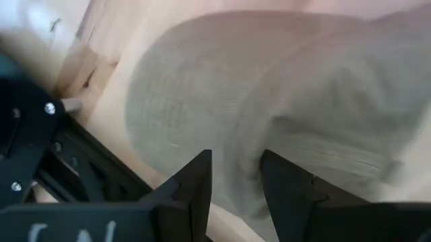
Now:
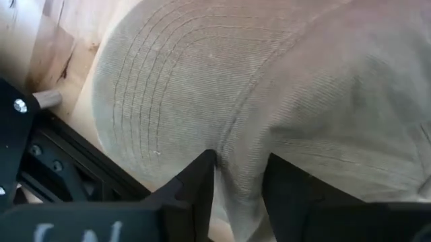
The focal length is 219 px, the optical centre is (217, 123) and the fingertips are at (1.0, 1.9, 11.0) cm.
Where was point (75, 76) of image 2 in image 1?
[95, 86]
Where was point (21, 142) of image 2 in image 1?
[45, 141]
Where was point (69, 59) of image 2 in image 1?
[92, 72]
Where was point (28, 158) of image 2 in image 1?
[48, 157]
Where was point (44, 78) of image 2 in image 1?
[69, 87]
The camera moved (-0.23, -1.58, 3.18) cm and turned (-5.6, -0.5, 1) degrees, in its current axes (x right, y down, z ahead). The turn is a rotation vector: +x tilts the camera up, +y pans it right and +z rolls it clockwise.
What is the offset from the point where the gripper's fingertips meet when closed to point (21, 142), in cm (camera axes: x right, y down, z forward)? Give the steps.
Same point in image 1: (45, 141)
Lens distortion: small
Without the rotation = (45, 141) rotated by (5.6, 0.5, -1) degrees = (49, 122)
Shift in x = 49 - 21 = 28 px
Pixels from centre = 49 - 217 = -168 px
Depth = (focal length × move right - pixels from centre × move ahead) / shift = (219 × (-0.23) - (-168) × 3.18) / 28 = (-50.37 - (-534.24)) / 28 = 483.87 / 28 = 17.3 cm
Right of the camera ≈ -15.7 cm
Down from the camera ≈ 1.6 cm
Offset = (right, down, depth) - fingertips = (-15.7, 1.6, 17.3) - (1.0, 1.9, 11.0) = (-16.7, -0.3, 6.3) cm
Between the fingers? no
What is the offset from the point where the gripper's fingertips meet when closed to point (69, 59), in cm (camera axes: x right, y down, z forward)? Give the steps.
Same point in image 1: (92, 72)
Lens distortion: small
Without the rotation = (92, 72) rotated by (5.6, 0.5, -1) degrees = (90, 51)
Shift in x = 90 - 69 = 21 px
Pixels from centre = 90 - 217 = -127 px
Depth = (focal length × move right - pixels from centre × move ahead) / shift = (219 × (-0.23) - (-127) × 3.18) / 21 = (-50.37 - (-403.86)) / 21 = 353.49 / 21 = 16.8 cm
Right of the camera ≈ -11.5 cm
Down from the camera ≈ -5.0 cm
Offset = (right, down, depth) - fingertips = (-11.5, -5.0, 16.8) - (1.0, 1.9, 11.0) = (-12.5, -6.9, 5.8) cm
Between the fingers? no
